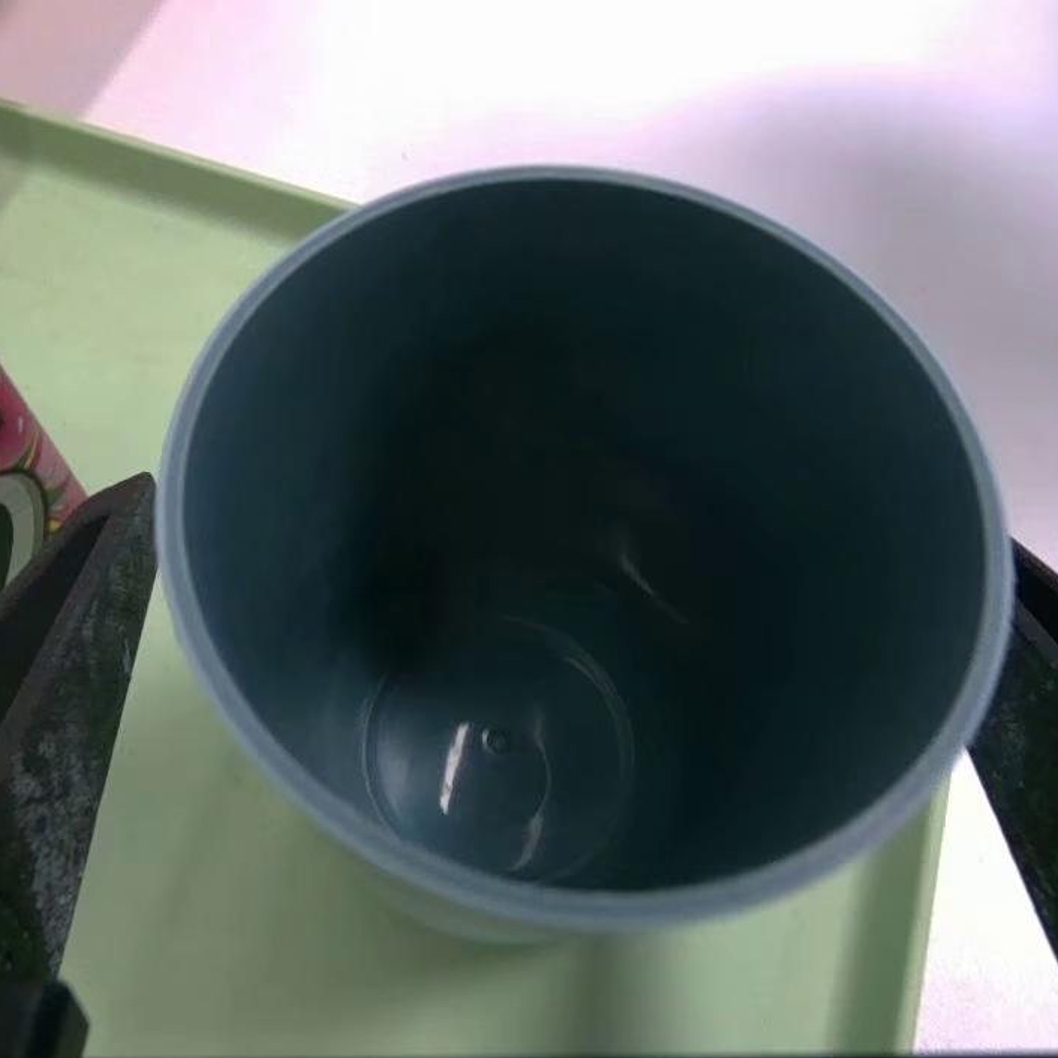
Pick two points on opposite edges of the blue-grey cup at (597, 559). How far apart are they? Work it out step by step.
True span ≈ 6.8 cm
Edge pixels: (283, 258), (886, 836)
Apparent span = sqrt((886 - 283)^2 + (836 - 258)^2) = 835 px
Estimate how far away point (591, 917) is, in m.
0.064
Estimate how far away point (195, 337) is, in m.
0.214
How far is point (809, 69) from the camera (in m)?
0.260
